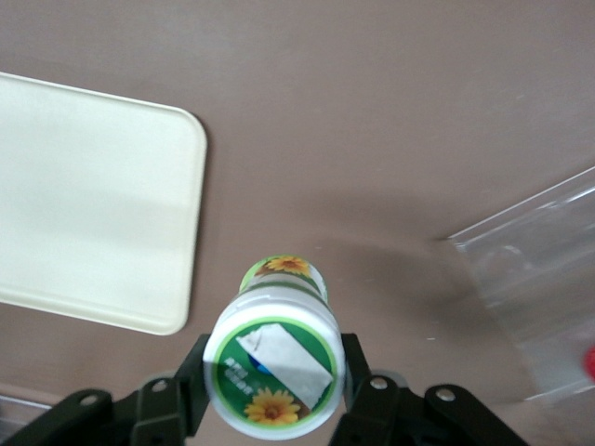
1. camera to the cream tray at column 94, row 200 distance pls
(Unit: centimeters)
40cm
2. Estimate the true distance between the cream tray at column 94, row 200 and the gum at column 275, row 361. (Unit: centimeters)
36cm
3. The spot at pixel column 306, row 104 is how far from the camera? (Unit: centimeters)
36cm
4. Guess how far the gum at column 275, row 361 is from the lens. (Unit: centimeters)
13cm
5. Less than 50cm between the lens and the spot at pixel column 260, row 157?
Yes
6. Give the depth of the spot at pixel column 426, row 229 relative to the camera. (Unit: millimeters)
388mm
